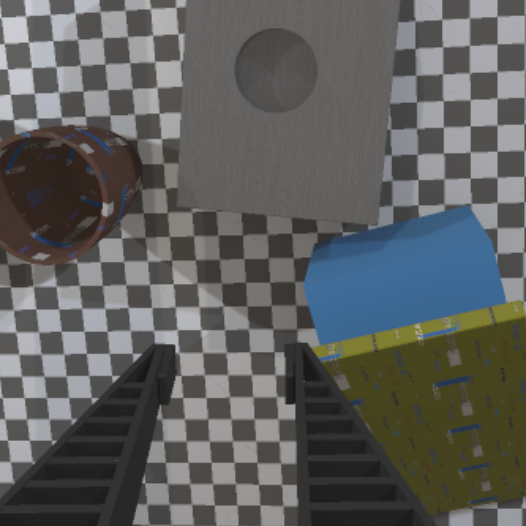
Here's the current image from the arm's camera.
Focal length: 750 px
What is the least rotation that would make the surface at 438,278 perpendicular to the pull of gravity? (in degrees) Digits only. 0
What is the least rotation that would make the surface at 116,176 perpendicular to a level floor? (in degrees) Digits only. 2
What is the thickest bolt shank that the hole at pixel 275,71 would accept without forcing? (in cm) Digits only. 4.1
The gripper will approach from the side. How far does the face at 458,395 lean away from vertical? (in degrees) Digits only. 53
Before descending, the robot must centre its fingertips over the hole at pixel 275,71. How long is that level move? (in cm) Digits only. 6.7
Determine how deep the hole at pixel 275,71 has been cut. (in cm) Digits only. 1.4
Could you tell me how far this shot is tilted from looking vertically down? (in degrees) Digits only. 18
